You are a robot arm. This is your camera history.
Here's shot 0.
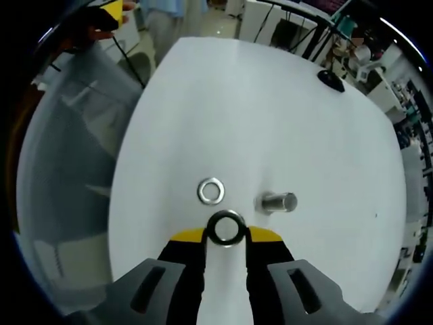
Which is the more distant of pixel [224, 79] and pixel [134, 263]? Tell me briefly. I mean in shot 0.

Of pixel [224, 79] and pixel [134, 263], the one sitting further away is pixel [224, 79].

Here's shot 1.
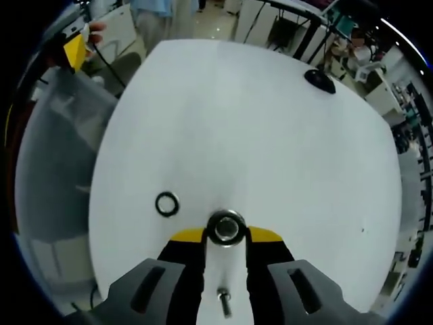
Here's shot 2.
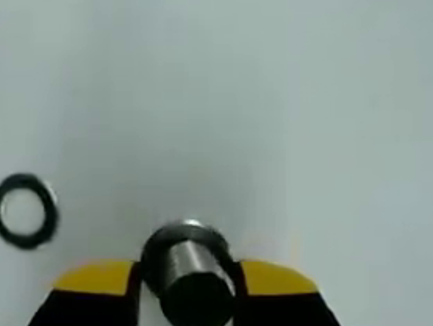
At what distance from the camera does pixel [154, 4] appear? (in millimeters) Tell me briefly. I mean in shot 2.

The camera is separated from pixel [154, 4] by 149 mm.

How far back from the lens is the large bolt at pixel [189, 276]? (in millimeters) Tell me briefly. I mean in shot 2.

The camera sees the large bolt at pixel [189, 276] at a depth of 77 mm.

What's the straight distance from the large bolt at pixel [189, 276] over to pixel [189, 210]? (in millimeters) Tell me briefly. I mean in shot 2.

Straight-line distance, the large bolt at pixel [189, 276] to pixel [189, 210]: 64 mm.

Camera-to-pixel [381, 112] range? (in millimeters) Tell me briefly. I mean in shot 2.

Pixel [381, 112] lies at roughly 160 mm from the camera.

